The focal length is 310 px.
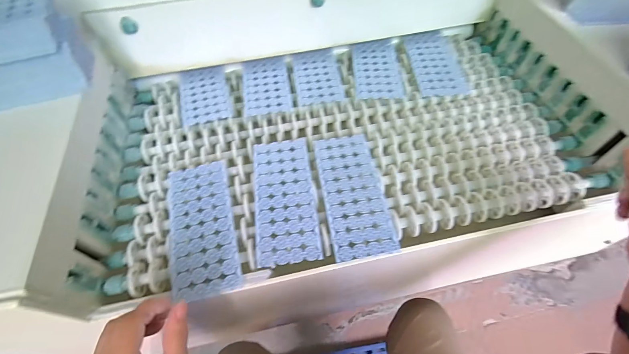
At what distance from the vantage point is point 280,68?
1.901ft

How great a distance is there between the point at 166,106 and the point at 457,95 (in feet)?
1.66

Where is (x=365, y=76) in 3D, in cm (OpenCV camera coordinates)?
(9.2, -18.1, 55.5)

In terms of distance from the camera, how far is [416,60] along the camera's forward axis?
57.4 cm

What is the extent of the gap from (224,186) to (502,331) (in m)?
1.22

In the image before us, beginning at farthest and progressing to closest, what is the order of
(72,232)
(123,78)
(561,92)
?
(123,78)
(561,92)
(72,232)

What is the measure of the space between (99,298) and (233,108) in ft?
1.09

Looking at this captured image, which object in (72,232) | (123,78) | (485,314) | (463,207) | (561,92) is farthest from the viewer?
(485,314)

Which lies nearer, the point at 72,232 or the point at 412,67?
the point at 72,232

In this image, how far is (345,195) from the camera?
1.369ft

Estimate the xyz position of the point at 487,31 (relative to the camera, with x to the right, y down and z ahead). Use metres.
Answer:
(0.349, -0.293, 0.623)

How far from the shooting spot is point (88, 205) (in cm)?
38.1

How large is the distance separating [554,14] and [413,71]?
217 mm

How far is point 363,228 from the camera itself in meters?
0.39

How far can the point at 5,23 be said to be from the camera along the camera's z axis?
352 mm

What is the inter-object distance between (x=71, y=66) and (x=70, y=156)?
0.12 metres

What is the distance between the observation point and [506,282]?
4.161 feet

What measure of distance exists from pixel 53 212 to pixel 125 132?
0.721 feet

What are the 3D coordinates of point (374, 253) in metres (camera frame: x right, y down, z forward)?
(0.073, 0.093, 0.375)

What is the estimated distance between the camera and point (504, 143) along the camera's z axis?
0.47m

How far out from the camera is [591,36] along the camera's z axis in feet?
1.43

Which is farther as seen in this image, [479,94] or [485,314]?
[485,314]

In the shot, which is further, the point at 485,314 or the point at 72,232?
the point at 485,314
